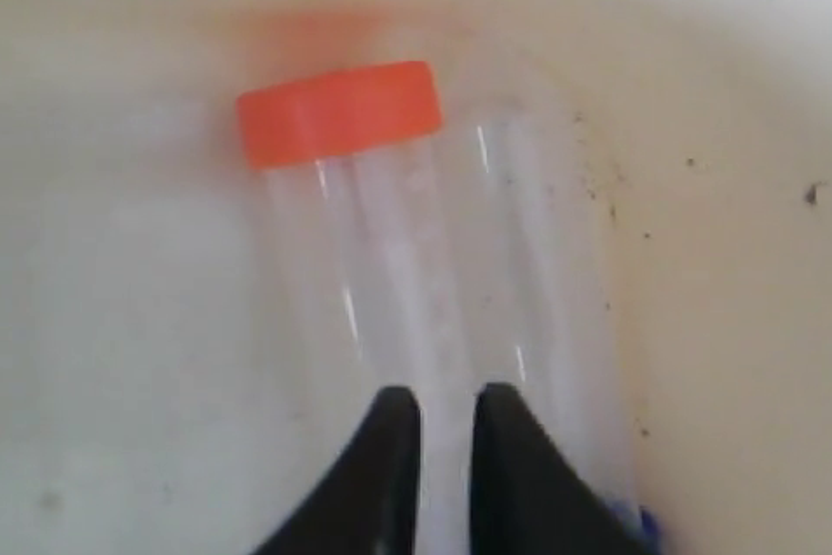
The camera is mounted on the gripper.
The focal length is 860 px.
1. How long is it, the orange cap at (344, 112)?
Around 3.2 cm, longest side.
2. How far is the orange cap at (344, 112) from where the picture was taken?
The orange cap at (344, 112) sits about 13.5 cm away.
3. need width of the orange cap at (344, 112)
Maybe 1.3 cm.
